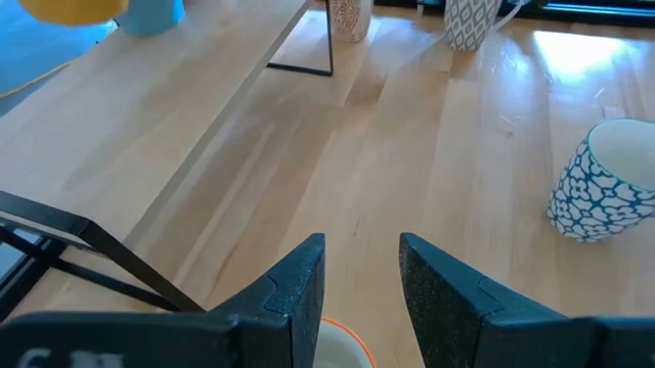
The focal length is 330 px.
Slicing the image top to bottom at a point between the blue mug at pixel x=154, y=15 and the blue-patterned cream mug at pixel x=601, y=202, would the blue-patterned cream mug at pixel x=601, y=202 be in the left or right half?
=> Right.
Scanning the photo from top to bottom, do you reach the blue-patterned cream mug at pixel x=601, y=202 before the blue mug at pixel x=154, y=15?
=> No.
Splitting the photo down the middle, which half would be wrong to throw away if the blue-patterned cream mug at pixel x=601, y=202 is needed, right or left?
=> Right.
